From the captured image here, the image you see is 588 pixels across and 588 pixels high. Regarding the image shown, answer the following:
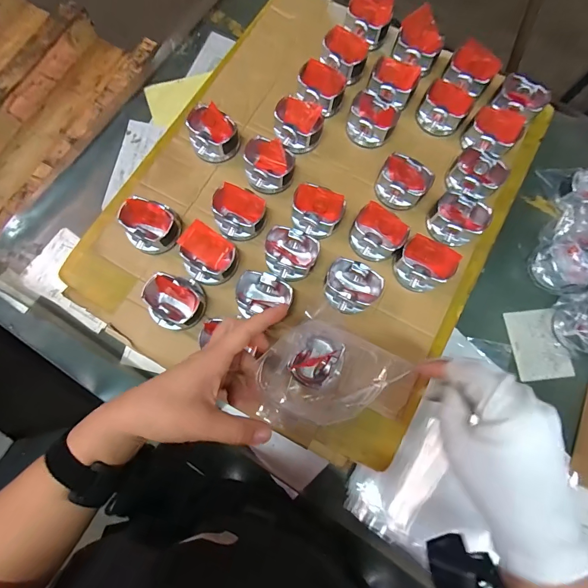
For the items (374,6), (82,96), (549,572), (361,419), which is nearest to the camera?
(549,572)

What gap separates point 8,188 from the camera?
4.107 ft

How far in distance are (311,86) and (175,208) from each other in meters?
0.270

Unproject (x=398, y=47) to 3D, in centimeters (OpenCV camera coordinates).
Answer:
(16.4, -38.9, 55.2)

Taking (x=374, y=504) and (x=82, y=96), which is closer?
(x=374, y=504)

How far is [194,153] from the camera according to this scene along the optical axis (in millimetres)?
502

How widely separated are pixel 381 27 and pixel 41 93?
4.431ft

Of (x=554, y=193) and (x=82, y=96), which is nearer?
(x=554, y=193)

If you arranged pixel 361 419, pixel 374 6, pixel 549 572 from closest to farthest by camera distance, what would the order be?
pixel 549 572 → pixel 361 419 → pixel 374 6

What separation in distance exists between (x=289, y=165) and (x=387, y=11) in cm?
31.5

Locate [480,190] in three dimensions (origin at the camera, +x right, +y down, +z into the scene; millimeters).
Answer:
(259, -144, 489)

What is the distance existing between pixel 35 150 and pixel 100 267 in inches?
48.37

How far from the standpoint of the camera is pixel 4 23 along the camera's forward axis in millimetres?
1339

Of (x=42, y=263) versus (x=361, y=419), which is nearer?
(x=361, y=419)

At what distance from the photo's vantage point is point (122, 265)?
0.458m

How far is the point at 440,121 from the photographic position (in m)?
0.522

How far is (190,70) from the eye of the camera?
606 millimetres

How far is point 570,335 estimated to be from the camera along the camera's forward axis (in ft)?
1.646

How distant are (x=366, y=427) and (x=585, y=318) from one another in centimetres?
35.6

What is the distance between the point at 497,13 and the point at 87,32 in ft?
5.928

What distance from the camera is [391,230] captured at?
45.8 cm

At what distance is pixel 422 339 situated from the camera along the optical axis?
0.469 meters

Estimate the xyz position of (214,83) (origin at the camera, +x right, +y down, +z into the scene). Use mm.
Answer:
(-128, -335, 543)
